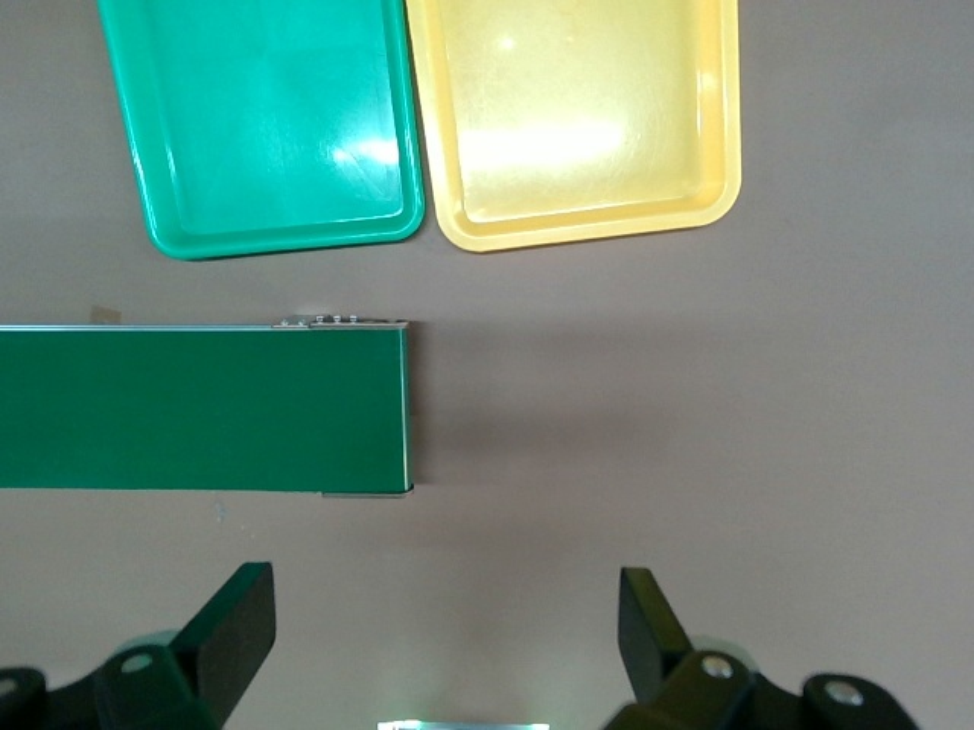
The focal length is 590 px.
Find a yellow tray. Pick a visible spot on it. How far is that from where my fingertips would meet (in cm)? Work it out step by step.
Where the fingertips would meet: pixel (452, 581), depth ≈ 16.4 cm
Yellow tray: pixel (583, 117), depth ≈ 51.7 cm
Ahead = object depth - fingertip depth = 51.7 - 16.4 = 35.3 cm
Right of the fingertips ≈ 9.3 cm
Down from the fingertips ≈ -28.0 cm
Total distance = √(ahead² + right² + down²) = √(35.3² + 9.3² + (-28.0)²) = 46.0 cm
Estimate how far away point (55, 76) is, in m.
0.520
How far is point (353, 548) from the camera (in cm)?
62.3
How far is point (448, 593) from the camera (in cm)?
63.3
